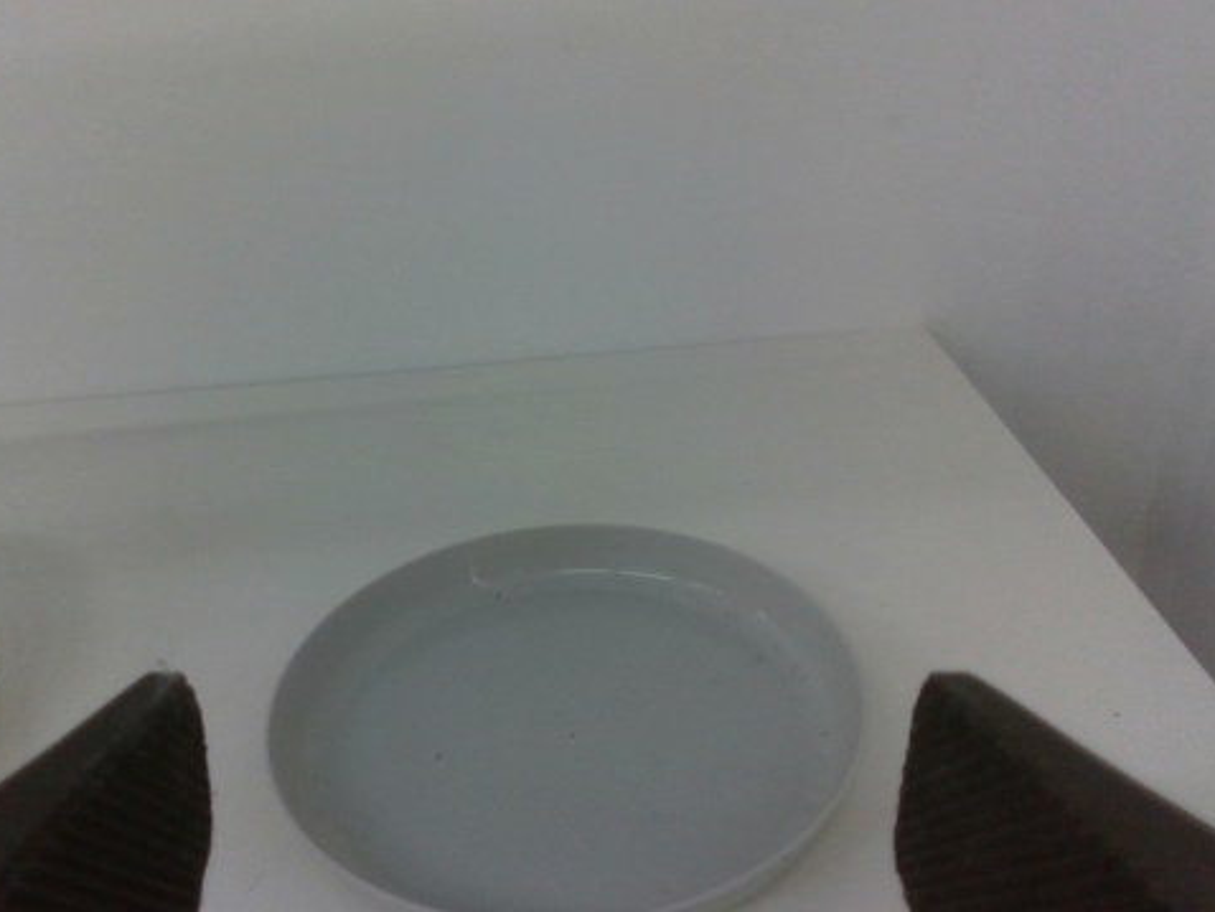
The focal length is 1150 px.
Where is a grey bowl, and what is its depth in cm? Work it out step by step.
Pixel: (565, 710)
Edges: (270, 717), (862, 717)
Apparent span = 862 - 270 = 592 px
Physical span ≈ 18.3 cm
Distance = focal length × physical span / apparent span = 1150 × 18.3 / 592 = 35.5 cm
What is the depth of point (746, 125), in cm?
58.4
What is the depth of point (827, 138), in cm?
58.7
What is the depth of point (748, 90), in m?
0.576
